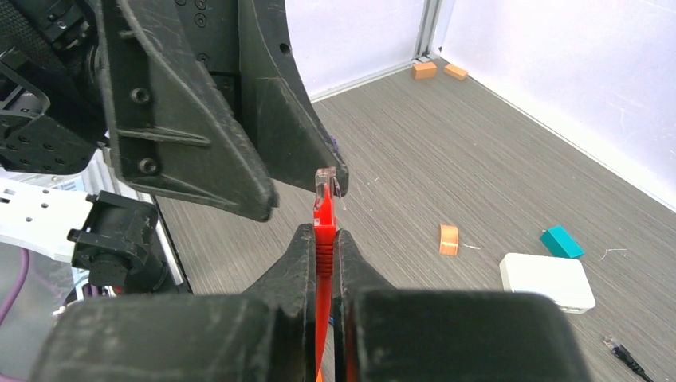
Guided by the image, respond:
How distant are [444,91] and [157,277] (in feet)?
2.16

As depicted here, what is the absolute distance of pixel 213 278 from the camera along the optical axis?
1.560 feet

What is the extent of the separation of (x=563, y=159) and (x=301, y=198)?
0.48m

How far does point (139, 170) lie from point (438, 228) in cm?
46.0

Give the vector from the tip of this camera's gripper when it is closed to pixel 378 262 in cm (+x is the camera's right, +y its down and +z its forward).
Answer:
(6.6, 7.8, 34.4)

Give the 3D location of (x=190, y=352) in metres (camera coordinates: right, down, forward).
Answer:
(-0.013, 0.014, 0.031)

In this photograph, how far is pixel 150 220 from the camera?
1.304 feet

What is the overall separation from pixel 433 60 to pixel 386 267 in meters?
0.59

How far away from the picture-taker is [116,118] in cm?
13.0

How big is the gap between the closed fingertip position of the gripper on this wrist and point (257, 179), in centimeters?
4.5

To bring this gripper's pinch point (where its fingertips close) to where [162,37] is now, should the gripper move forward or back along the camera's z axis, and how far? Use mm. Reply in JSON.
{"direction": "back", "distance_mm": 25}

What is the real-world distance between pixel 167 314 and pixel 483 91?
2.749ft

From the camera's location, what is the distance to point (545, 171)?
60.7 cm

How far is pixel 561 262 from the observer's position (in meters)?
0.47

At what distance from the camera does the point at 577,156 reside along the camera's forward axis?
63.3 cm

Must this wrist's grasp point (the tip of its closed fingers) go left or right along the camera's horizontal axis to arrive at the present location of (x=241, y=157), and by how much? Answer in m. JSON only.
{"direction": "left", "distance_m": 0.029}

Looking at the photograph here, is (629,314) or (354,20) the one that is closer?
(629,314)

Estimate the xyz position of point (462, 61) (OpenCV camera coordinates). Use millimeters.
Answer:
(309, -321, 822)

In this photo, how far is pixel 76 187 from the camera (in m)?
0.57

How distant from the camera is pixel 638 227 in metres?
0.53

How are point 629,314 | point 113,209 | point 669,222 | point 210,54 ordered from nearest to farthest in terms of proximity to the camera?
point 210,54 → point 113,209 → point 629,314 → point 669,222

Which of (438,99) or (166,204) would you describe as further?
(438,99)

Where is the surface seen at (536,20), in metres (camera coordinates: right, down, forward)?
(0.383, -0.330, 0.642)

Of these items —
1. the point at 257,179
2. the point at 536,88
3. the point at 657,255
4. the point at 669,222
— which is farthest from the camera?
the point at 536,88

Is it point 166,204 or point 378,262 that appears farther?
point 166,204

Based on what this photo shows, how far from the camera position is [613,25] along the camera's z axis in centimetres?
54.7

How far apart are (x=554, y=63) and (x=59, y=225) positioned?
0.81m
